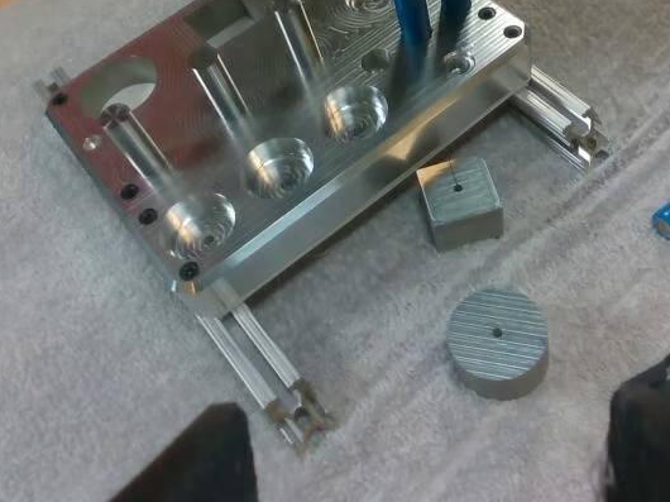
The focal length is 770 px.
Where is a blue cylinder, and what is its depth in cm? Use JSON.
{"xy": [414, 23], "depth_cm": 43.8}
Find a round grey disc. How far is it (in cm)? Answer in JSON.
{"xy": [497, 342], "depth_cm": 37.7}
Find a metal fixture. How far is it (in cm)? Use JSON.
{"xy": [240, 66], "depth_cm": 46.5}
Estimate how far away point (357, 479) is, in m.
0.381
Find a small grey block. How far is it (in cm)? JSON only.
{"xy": [459, 204], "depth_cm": 42.1}
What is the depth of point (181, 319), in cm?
44.7
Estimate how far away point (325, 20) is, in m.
0.474
